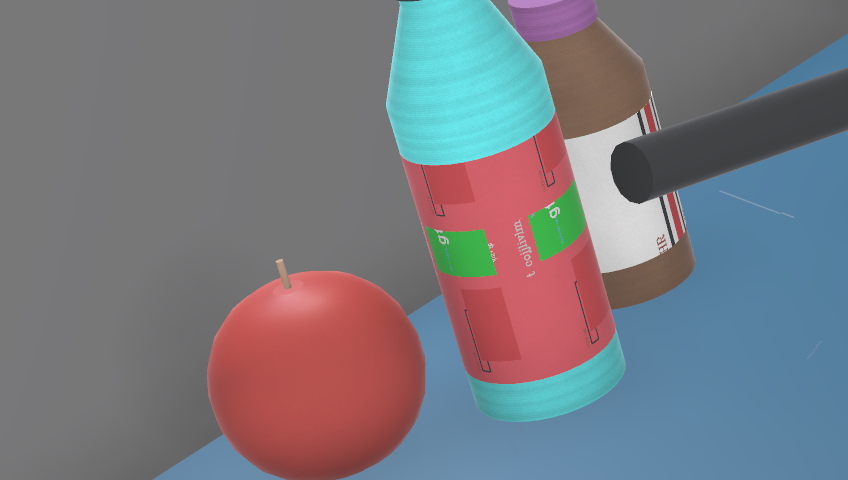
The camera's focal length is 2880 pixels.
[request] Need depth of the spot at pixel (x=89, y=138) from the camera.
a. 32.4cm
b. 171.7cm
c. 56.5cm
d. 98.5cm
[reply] d.
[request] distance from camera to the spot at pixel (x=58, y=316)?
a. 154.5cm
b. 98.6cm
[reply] b.
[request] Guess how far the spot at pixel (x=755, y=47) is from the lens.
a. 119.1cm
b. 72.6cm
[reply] a.
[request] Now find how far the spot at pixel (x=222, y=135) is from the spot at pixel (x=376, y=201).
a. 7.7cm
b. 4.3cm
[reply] a.
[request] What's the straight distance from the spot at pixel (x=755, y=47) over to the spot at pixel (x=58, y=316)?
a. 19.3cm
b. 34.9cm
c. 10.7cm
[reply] b.
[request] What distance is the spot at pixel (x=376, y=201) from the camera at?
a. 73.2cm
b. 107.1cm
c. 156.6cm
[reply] b.
